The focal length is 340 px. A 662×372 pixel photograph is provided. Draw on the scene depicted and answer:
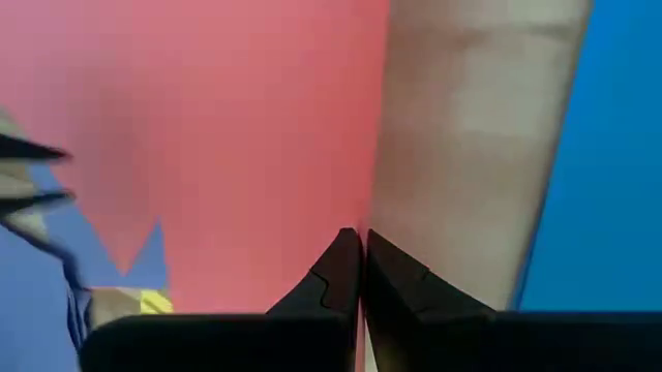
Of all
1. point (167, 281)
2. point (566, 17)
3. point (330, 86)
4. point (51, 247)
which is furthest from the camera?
point (51, 247)

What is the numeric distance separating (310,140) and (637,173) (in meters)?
0.14

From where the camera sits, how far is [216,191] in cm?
22.3

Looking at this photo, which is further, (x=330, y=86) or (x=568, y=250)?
(x=330, y=86)

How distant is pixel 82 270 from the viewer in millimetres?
321

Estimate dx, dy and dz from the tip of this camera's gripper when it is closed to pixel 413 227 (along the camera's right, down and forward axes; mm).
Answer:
(31, 2, 57)

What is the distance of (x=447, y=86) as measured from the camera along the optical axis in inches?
5.87

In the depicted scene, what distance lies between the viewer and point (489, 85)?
0.464 ft

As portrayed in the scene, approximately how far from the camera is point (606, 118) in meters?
0.12

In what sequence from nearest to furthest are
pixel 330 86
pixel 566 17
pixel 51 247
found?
pixel 566 17 < pixel 330 86 < pixel 51 247

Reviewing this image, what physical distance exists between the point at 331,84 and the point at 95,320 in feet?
1.10

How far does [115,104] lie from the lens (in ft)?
0.82

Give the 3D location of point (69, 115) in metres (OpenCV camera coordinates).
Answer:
(-0.214, -0.059, 0.275)

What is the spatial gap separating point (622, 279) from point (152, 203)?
0.913 ft

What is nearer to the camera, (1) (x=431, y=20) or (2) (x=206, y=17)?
(1) (x=431, y=20)

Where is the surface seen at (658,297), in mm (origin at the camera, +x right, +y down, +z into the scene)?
(124, 41, 125)

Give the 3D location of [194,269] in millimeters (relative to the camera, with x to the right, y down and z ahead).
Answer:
(-99, 61, 247)

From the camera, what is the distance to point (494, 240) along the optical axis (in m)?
0.15

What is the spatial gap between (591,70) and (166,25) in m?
0.23

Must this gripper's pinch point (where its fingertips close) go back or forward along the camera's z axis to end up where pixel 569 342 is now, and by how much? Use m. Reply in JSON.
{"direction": "back", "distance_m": 0.075}

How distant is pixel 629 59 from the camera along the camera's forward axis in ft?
0.39

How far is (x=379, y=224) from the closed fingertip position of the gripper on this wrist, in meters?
0.07

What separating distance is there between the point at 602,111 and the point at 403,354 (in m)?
0.12

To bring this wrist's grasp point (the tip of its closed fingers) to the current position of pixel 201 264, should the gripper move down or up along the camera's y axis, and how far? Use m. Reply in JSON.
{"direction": "down", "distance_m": 0.038}

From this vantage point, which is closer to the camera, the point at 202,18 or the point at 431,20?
the point at 431,20

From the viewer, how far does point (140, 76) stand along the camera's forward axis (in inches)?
9.17

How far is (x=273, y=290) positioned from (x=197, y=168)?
9.6 cm
